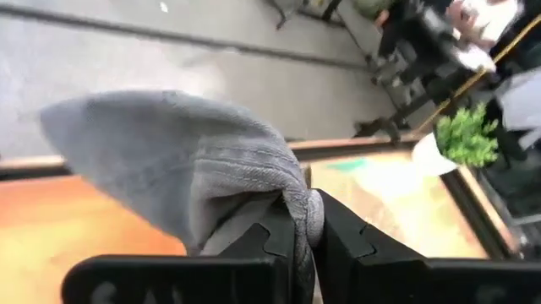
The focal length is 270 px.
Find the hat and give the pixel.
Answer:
(177, 156)

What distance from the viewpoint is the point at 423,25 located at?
5.915 feet

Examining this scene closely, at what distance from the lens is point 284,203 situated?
8.8cm

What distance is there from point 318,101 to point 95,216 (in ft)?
6.764

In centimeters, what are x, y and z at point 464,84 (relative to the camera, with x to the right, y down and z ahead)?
(140.1, -51.1, 198.6)

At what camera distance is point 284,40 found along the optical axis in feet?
7.971

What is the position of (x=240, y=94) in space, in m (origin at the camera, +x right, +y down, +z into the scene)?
(-0.213, -0.394, 1.789)

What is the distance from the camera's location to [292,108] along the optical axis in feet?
6.524

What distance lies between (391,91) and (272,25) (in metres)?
1.497

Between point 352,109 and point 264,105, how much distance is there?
3.094ft

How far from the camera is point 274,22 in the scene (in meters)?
2.516

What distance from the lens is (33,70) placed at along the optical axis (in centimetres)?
117.5

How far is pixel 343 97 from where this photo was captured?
8.003ft

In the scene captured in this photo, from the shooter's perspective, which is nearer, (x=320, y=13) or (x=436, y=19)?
(x=436, y=19)

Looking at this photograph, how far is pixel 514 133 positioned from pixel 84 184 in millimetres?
3493

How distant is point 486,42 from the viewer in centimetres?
217.8

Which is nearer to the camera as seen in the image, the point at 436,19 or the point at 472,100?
the point at 436,19

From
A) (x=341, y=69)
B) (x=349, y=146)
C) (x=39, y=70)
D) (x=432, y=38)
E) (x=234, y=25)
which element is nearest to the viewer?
(x=349, y=146)
